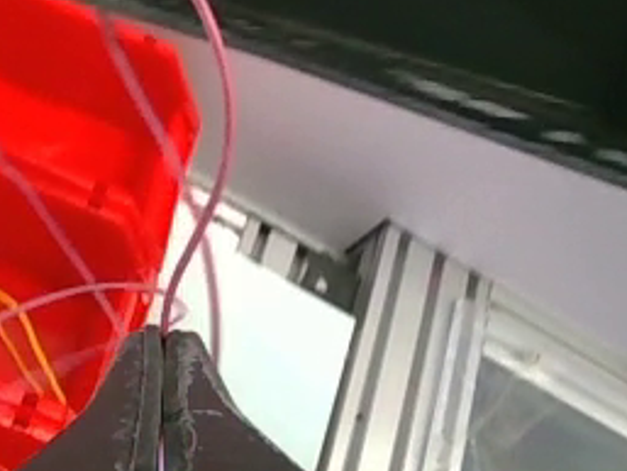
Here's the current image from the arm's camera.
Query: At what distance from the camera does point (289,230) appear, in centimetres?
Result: 68.0
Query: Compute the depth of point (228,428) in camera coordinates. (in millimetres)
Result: 103
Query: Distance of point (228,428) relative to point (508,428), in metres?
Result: 0.580
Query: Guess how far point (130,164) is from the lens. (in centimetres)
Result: 59.2
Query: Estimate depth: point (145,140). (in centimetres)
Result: 59.9
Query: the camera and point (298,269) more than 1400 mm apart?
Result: no
